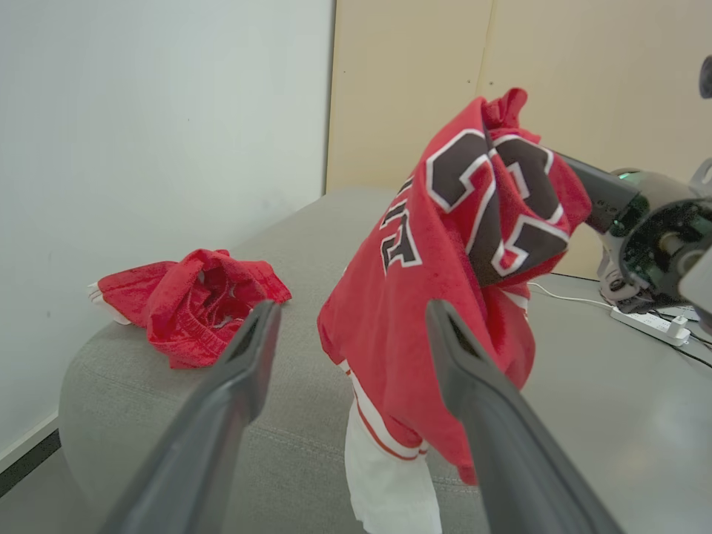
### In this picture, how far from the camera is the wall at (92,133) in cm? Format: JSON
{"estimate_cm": 59.5}

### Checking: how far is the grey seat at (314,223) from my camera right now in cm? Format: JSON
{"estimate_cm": 74.8}

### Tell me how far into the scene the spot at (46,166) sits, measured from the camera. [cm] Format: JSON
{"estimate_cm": 53.2}

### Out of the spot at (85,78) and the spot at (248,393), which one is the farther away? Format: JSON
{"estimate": "spot at (85,78)"}

